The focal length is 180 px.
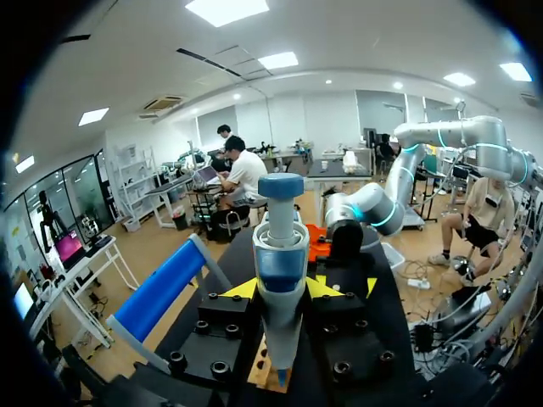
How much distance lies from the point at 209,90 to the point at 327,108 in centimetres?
320.1

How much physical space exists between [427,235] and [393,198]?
2.01 meters

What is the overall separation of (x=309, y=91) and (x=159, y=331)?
19.097 ft

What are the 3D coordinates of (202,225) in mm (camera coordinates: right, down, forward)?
(-1311, 233, 2840)

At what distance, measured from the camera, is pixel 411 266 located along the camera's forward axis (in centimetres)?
137.9

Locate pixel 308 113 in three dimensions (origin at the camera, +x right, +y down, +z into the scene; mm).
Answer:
(805, -2824, 4543)

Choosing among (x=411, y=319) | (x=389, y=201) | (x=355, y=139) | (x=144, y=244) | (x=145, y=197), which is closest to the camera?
(x=389, y=201)

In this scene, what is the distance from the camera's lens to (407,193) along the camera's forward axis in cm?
50.2

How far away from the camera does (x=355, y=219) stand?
18.21 inches

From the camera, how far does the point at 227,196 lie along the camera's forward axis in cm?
218.1

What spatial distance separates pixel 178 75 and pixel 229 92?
1.71m

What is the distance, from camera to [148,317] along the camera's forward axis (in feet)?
0.71

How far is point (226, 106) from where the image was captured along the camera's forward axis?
15.931ft

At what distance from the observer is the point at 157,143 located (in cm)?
417.3

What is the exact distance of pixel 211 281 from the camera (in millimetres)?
610

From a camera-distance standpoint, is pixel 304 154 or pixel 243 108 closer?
pixel 304 154

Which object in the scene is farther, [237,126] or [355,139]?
[237,126]

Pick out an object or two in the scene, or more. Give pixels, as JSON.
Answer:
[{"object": "pipette", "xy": [280, 280]}]
